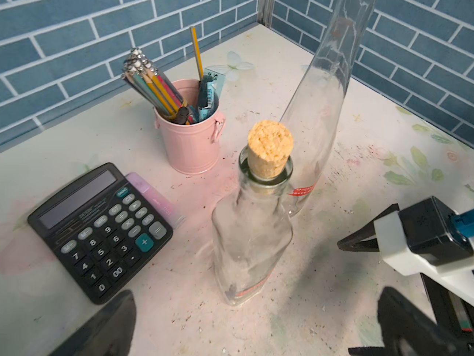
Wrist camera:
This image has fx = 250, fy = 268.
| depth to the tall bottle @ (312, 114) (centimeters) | 24.4 |
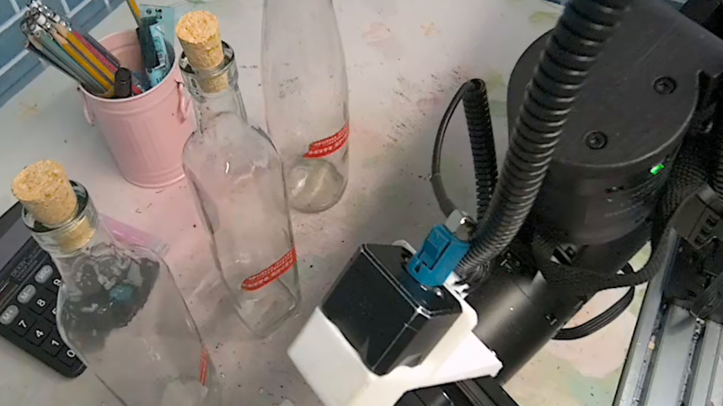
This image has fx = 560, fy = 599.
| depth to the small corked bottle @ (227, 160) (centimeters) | 35.0 |
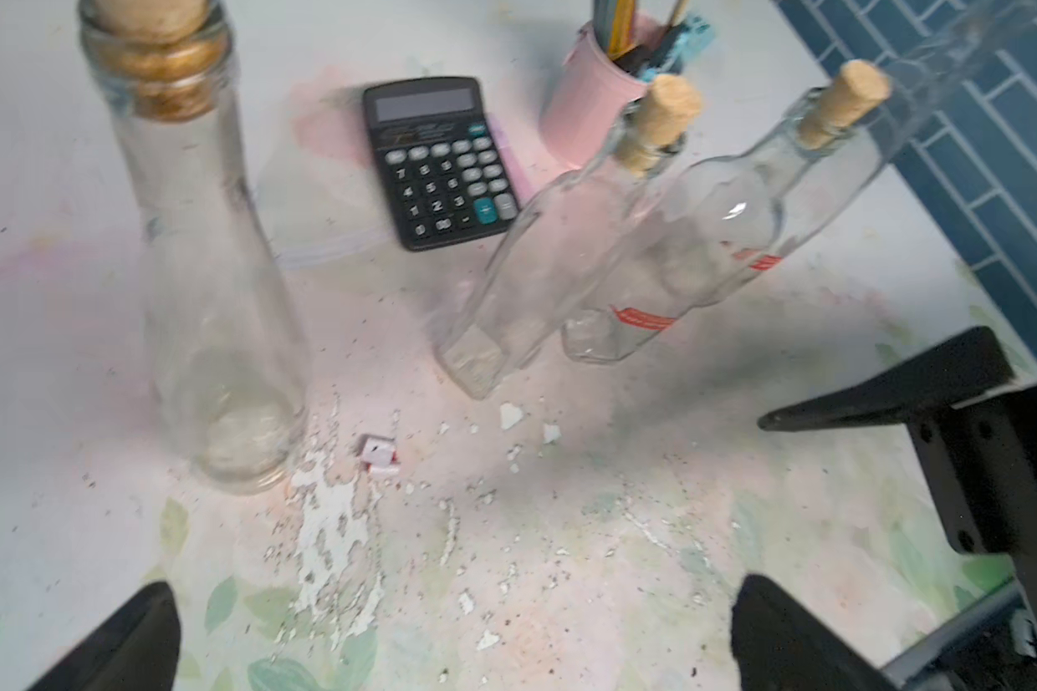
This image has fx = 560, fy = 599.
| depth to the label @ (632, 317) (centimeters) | 39.2 |
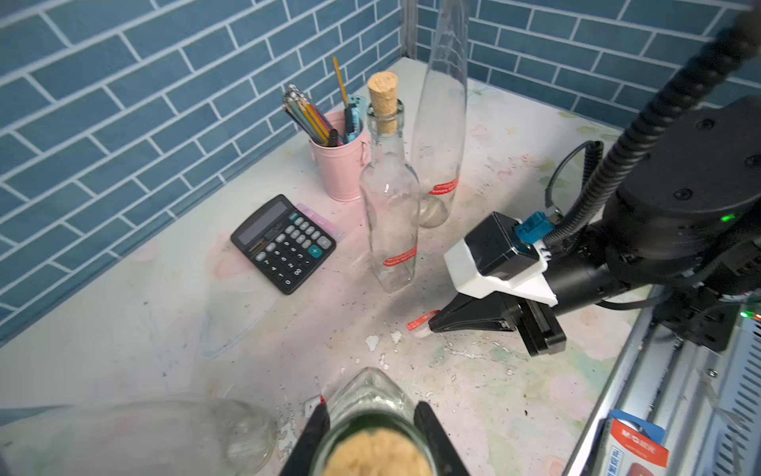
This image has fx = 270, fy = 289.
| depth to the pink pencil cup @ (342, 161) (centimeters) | 44.3 |
